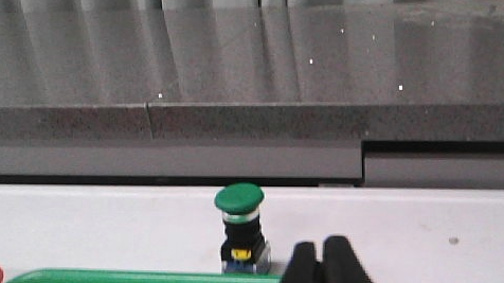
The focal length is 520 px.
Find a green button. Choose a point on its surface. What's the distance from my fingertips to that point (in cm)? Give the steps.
Where the fingertips would meet: at (329, 279), depth ≈ 11.7 cm
Green button: at (238, 198), depth ≈ 39.9 cm
Ahead = object depth - fingertip depth = 39.9 - 11.7 = 28.2 cm
Right of the fingertips ≈ -6.3 cm
Down from the fingertips ≈ 1.6 cm
Straight-line distance = √(ahead² + right² + down²) = √(28.2² + (-6.3)² + 1.6²) = 28.9 cm
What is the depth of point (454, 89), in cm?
54.8
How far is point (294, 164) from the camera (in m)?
0.572
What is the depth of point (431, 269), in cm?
43.0
